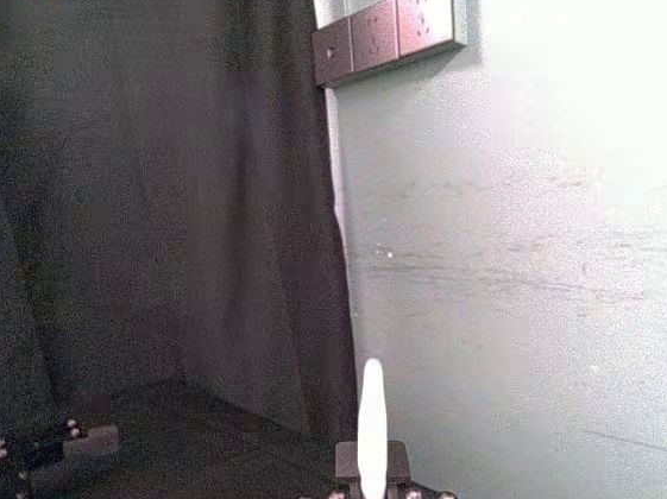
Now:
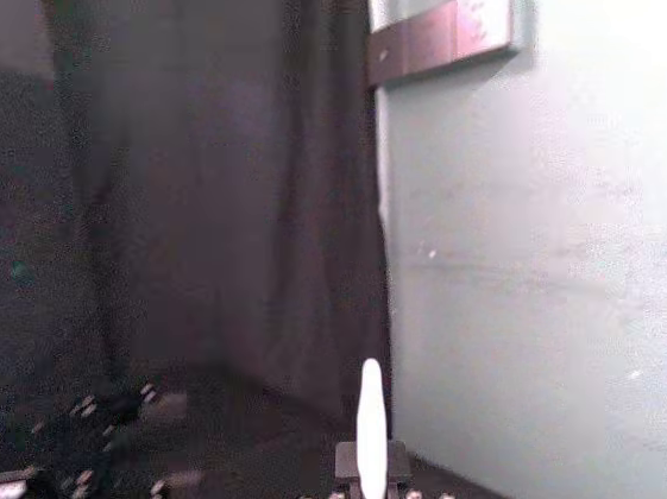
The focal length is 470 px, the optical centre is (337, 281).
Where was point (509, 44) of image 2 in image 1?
[453, 39]
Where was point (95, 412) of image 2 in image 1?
[9, 455]
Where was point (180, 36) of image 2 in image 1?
[111, 37]
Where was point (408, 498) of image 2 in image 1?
on the gripper
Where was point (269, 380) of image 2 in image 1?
[228, 394]
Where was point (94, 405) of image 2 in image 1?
[7, 448]
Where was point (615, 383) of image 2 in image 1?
[574, 377]
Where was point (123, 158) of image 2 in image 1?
[55, 169]
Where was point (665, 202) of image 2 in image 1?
[613, 194]
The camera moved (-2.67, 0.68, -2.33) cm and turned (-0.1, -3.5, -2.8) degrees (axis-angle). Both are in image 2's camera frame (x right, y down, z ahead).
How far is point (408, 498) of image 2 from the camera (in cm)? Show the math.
In image 1: it moves with the camera, so can't triangulate
Estimated depth ≈ 13.7 cm
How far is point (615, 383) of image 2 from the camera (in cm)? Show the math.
In image 1: (574, 377)
Lens distortion: small
Without the rotation = (574, 377) rotated by (0.1, 3.5, 2.8) degrees = (606, 392)
Shift in x = 606 − 615 = -9 px, too small to triangulate
Estimated depth ≈ 62.2 cm
